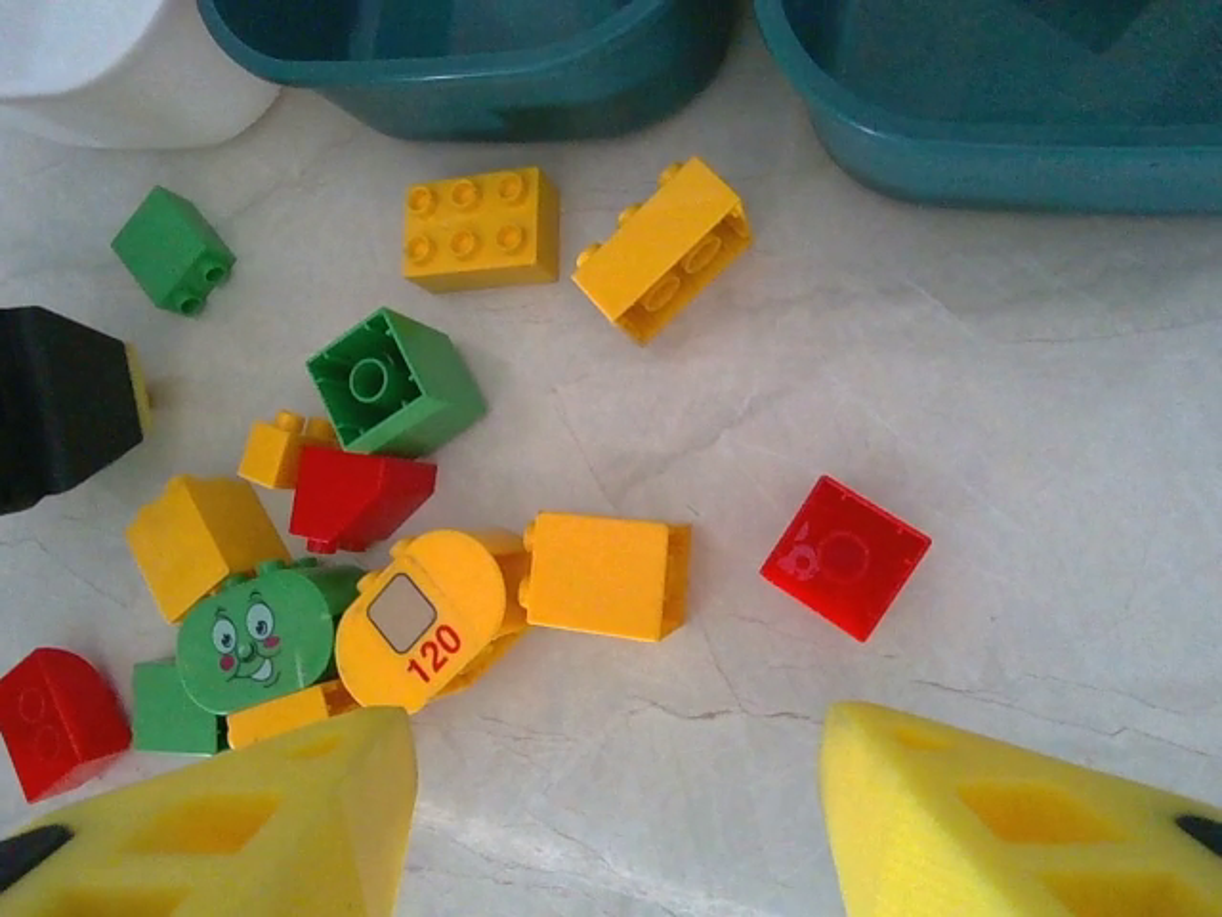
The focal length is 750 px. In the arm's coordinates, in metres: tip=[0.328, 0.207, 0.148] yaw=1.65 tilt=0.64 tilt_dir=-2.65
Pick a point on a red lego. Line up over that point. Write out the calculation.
Red lego: at (844, 554)
Going straight down, the gripper lands at: (743, 632)
Gap right in the picture ≈ 0.030 m
Gap up in the picture ≈ 0.023 m
Picture right, in the arm's axes = (cos(yaw), sin(yaw)) = (cos(1.65), sin(1.65)) = (-0.079, 0.997)
Picture up, in the arm's axes = (-sin(yaw), cos(yaw)) = (-0.997, -0.079)
Move = gap right · picture right + gap up · picture up = 0.030 · (-0.079, 0.997) + 0.023 · (-0.997, -0.079) = (-0.025, 0.028) m
New position = tip + move = (0.328, 0.207) + (-0.025, 0.028) = (0.303, 0.235) m
Length of the move = √((-0.025)² + 0.028²) = 0.038 m
Lined up to begin with (within 0.02 m)? 0.038 ≥ 0.02, so no
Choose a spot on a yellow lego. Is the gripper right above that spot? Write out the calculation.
Yellow lego: at (606, 574)
Going straight down, the gripper lands at: (743, 632)
Gap right in the picture ≈ -0.033 m
Gap up in the picture ≈ 0.019 m
Picture right, in the arm's axes = (cos(yaw), sin(yaw)) = (cos(1.65), sin(1.65)) = (-0.079, 0.997)
Picture up, in the arm's axes = (-sin(yaw), cos(yaw)) = (-0.997, -0.079)
Move = gap right · picture right + gap up · picture up = -0.033 · (-0.079, 0.997) + 0.019 · (-0.997, -0.079) = (-0.016, -0.034) m
New position = tip + move = (0.328, 0.207) + (-0.016, -0.034) = (0.312, 0.173) m
Length of the move = √((-0.016)² + (-0.034)²) = 0.038 m
Lined up (within 0.02 m)? 0.038 ≥ 0.02, so no
